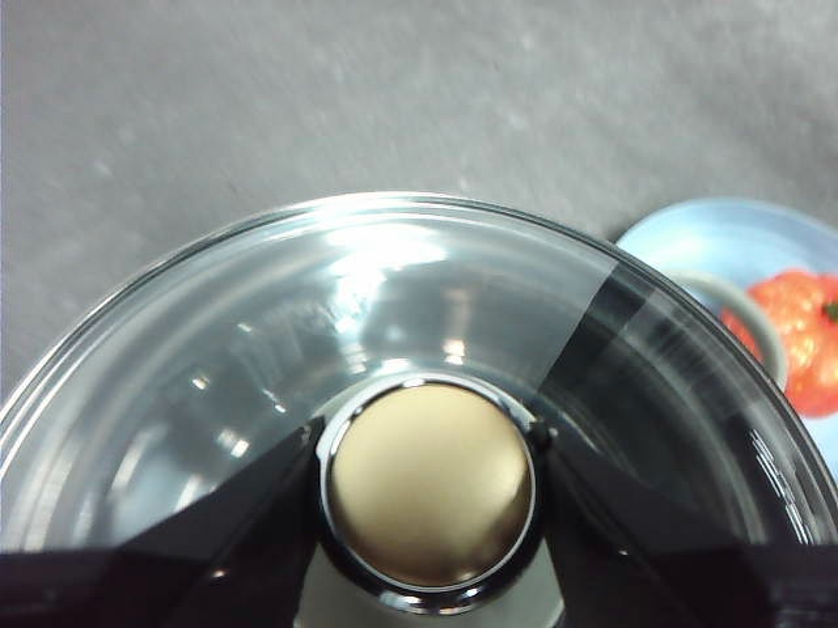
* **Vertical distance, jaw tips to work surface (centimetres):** 19
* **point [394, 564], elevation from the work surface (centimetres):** 21
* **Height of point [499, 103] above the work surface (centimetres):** 0
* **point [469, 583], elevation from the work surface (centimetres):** 21
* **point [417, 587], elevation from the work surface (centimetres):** 21
